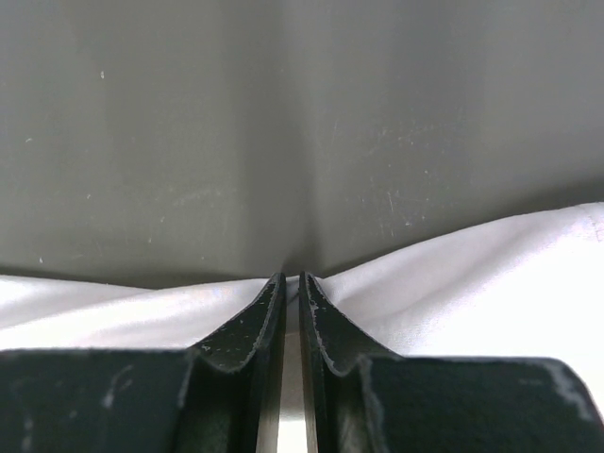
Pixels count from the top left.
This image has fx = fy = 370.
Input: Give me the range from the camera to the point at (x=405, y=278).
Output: 149mm.
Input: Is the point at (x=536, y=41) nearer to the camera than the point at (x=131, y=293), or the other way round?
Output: The point at (x=536, y=41).
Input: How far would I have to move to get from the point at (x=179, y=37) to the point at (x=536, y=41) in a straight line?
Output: 118mm.
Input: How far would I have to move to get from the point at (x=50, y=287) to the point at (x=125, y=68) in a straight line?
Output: 90mm.
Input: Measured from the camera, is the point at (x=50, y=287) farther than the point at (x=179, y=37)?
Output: Yes.
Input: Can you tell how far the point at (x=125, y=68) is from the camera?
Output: 126mm.
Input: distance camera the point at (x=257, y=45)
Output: 123mm.
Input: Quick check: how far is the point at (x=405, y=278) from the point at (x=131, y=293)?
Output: 110mm.
